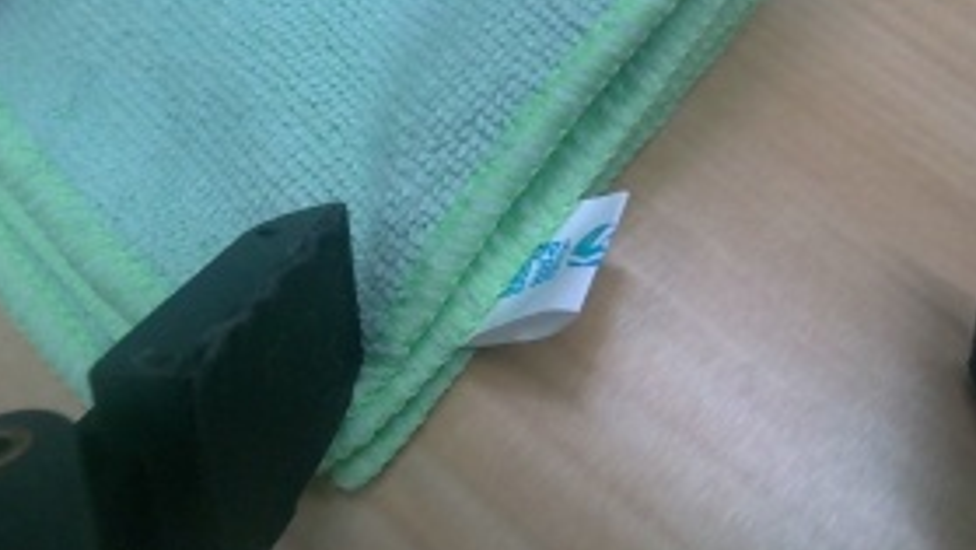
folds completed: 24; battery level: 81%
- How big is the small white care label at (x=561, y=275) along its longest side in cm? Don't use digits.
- Two centimetres.
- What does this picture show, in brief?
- A close-up of a folded green cloth with a white tag on a wood-look surface, with a black gripper finger in front of it.
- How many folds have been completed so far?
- 24 folds
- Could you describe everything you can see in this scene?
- A folded, textured green cloth with brighter green edging lies on a light wood-look surface, with a white tag sticking out from one side. A black gripper finger reaches in from the lower left over the cloth's corner. Part of something dark is just visible at the right edge.
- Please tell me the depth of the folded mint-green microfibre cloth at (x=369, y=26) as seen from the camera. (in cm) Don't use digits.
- Ten centimetres.
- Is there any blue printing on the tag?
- Yes, there is.
